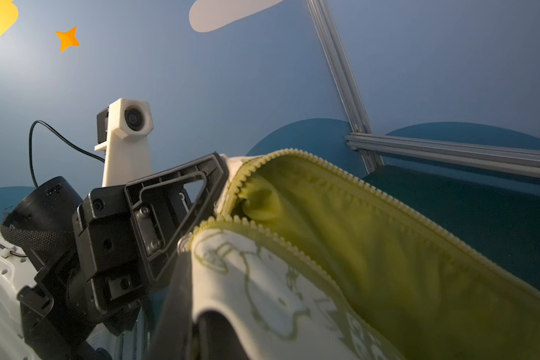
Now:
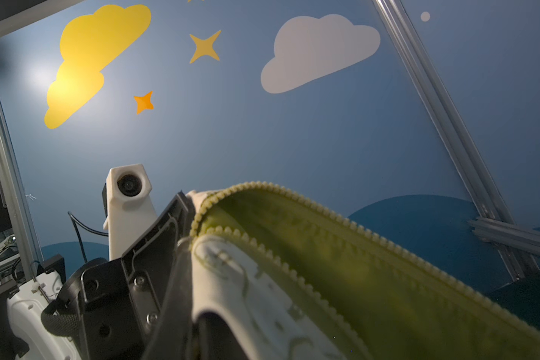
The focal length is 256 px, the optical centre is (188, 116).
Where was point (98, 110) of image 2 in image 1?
[14, 47]
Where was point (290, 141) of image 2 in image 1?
[215, 78]
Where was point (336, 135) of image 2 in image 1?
[253, 71]
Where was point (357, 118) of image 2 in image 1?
[271, 56]
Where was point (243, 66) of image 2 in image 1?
[172, 4]
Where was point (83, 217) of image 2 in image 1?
[7, 162]
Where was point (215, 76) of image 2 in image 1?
[143, 13]
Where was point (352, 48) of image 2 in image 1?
out of view
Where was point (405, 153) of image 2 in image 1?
[305, 86]
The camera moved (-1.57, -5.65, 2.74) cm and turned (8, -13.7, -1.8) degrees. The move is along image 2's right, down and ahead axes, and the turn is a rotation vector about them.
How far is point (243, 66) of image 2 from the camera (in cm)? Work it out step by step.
In image 1: (172, 4)
Lens distortion: small, but non-square pixels can throw off triangulation
Depth ≈ 66.0 cm
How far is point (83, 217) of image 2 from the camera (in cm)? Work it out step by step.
In image 1: (7, 162)
Lens distortion: small, but non-square pixels can throw off triangulation
Depth ≈ 64.2 cm
